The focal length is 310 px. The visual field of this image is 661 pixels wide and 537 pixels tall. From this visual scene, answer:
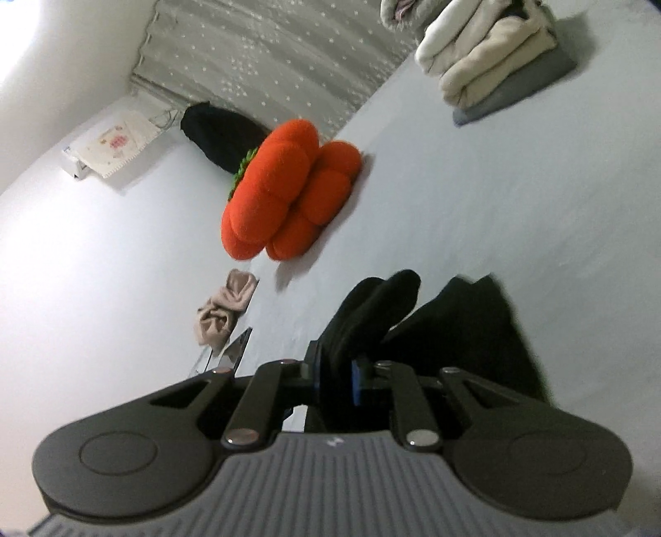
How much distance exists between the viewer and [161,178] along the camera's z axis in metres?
2.11

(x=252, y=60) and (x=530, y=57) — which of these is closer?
(x=530, y=57)

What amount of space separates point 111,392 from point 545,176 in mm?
1948

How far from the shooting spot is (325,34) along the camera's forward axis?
1727 mm

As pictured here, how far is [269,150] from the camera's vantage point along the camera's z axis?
555 mm

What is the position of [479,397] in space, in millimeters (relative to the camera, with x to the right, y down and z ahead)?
(41, 34, 74)

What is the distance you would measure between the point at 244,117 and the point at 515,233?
2640 millimetres

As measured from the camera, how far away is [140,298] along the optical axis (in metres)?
1.66

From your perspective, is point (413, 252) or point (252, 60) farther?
point (252, 60)

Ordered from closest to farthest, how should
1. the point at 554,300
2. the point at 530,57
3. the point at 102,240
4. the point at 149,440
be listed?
the point at 149,440, the point at 554,300, the point at 530,57, the point at 102,240

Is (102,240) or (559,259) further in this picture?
(102,240)

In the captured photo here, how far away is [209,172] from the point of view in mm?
2439

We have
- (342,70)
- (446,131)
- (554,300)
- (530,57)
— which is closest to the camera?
(554,300)

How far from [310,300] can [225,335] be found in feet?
1.83

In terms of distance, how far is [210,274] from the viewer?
6.709 feet

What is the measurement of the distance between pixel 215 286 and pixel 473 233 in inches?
79.40

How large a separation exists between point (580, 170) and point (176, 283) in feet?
6.86

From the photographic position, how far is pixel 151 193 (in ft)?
6.56

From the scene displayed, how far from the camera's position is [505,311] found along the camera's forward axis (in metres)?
0.16

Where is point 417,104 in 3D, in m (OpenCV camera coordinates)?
(0.184, -0.376, 0.585)

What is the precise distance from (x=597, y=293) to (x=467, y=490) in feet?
0.47

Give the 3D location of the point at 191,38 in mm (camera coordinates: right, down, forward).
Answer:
(-1204, -2011, 1814)

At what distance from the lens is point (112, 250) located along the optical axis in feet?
5.42
